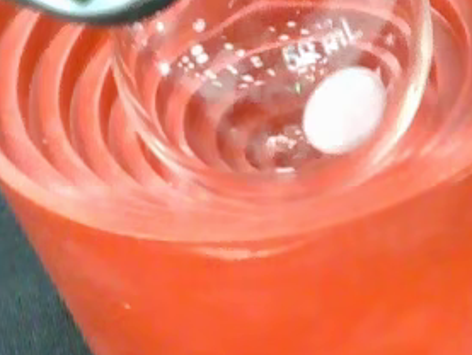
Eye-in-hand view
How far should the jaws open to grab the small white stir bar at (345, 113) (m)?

0.013 m

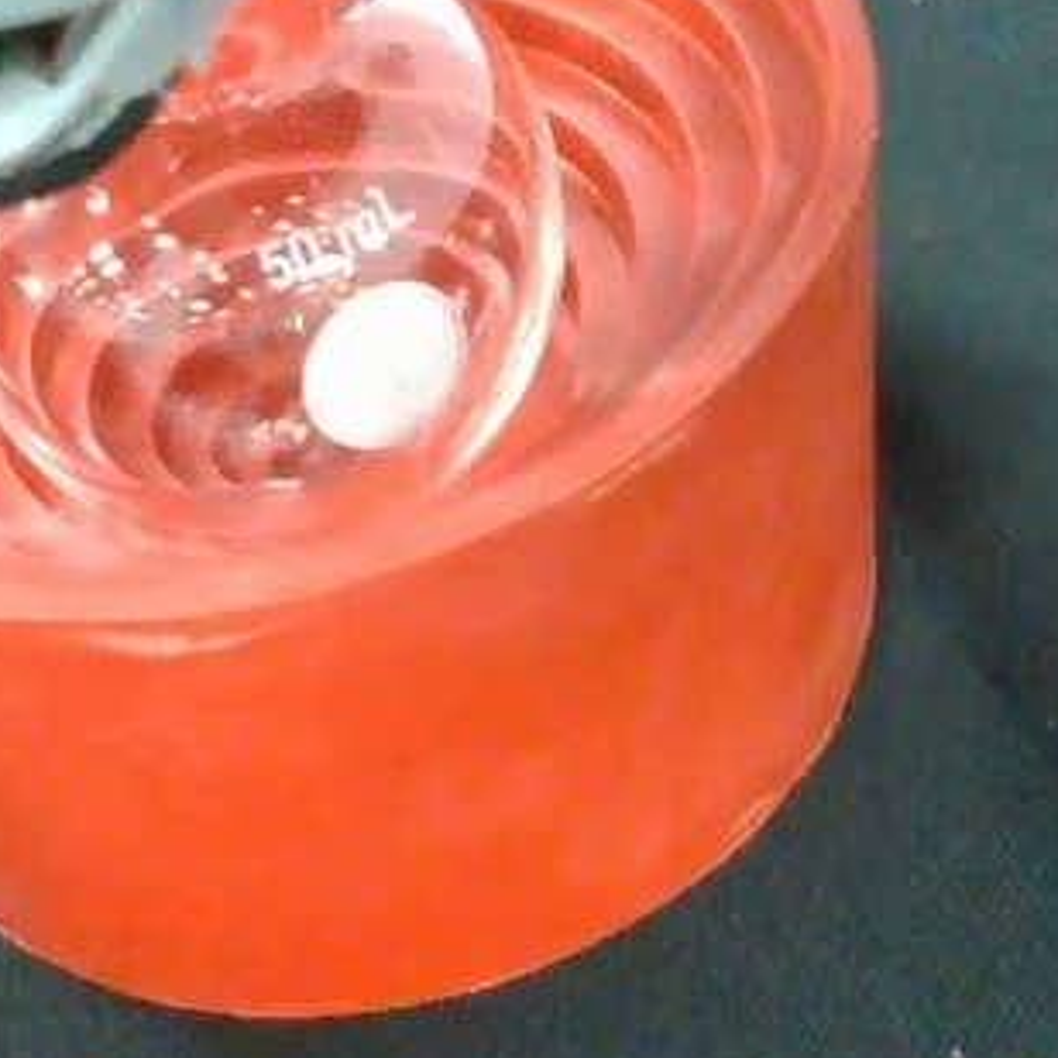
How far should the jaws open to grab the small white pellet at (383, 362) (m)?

0.011 m

